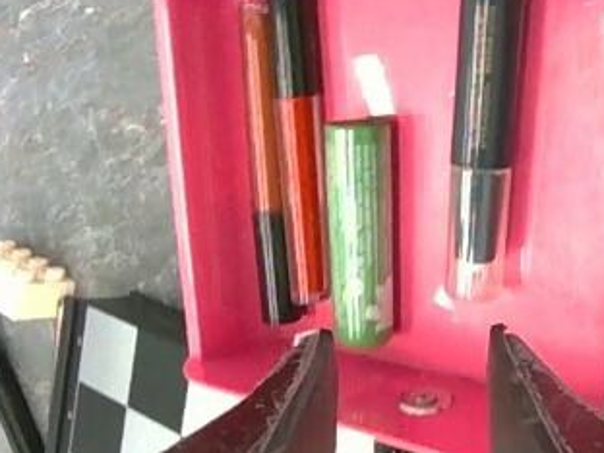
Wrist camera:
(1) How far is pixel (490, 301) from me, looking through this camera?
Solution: 23.4 centimeters
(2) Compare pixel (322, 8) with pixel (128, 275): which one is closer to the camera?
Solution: Pixel (322, 8)
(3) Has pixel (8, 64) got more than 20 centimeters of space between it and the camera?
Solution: Yes
